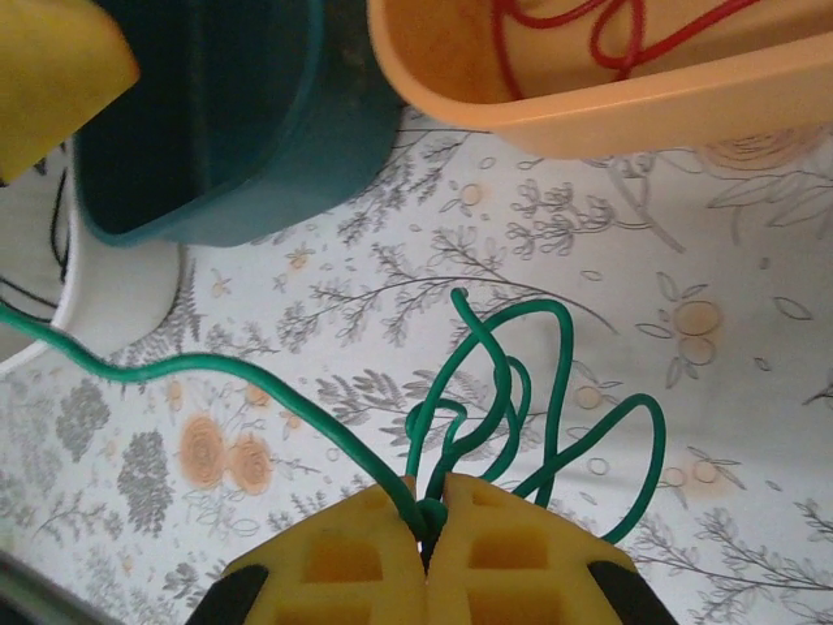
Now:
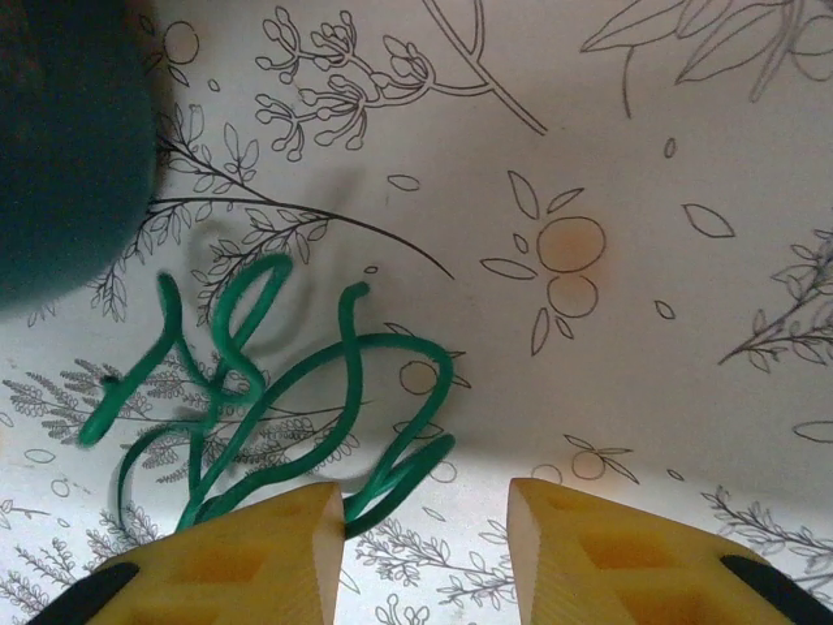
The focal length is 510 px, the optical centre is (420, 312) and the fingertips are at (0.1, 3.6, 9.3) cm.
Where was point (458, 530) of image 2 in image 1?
[605, 514]
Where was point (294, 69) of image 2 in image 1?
[533, 211]
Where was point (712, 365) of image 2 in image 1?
[798, 405]
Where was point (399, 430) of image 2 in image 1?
[571, 433]
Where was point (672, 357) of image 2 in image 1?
[768, 397]
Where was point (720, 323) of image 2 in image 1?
[803, 376]
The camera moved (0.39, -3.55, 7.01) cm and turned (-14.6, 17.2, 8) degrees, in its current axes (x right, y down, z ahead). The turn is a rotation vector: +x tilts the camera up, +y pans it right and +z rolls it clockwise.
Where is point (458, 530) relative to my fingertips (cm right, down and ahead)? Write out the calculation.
Match in image 1: (605, 514)
Lens distortion: small
Without the rotation = (605, 514) rotated by (14.6, -17.2, -8) degrees = (453, 353)
Shift in y = 353 - 530 = -177 px
Pixels from centre = 353 - 312 = 41 px
Depth = (focal length * move down - pixels from centre * move ahead) / shift = (510 * (-3.55) - 41 * 7.01) / (-177) = (-1810.5 - 287.41) / (-177) = -2097.91 / (-177) = 11.9 cm
Right of the camera = (x - centre x) * depth / focal length = (458 - 420) * 11.9 / 510 = 0.9 cm
Down from the camera = (y - centre y) * depth / focal length = (530 - 312) * 11.9 / 510 = 5.1 cm
Offset = (right, down, depth) - fingertips = (0.9, 5.1, 11.9) - (0.1, 3.6, 9.3) = (0.8, 1.5, 2.6) cm
Would the fingertips close on that exact spot? no
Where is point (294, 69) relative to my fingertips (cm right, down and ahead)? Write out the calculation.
Match in image 1: (533, 211)
Lens distortion: small
Without the rotation = (533, 211) rotated by (14.6, -17.2, -8) degrees = (355, 63)
Shift in x = 355 - 294 = 61 px
Pixels from centre = 355 - 420 = -65 px
Depth = (focal length * move right - pixels from centre * move ahead) / shift = (510 * 0.39 - (-65) * 7.01) / 61 = (198.9 - (-455.65)) / 61 = 654.55 / 61 = 10.7 cm
Right of the camera = (x - centre x) * depth / focal length = (294 - 420) * 10.7 / 510 = -2.6 cm
Down from the camera = (y - centre y) * depth / focal length = (69 - 312) * 10.7 / 510 = -5.1 cm
Offset = (right, down, depth) - fingertips = (-2.6, -5.1, 10.7) - (0.1, 3.6, 9.3) = (-2.7, -8.7, 1.4) cm
Would the fingertips close on that exact spot? no
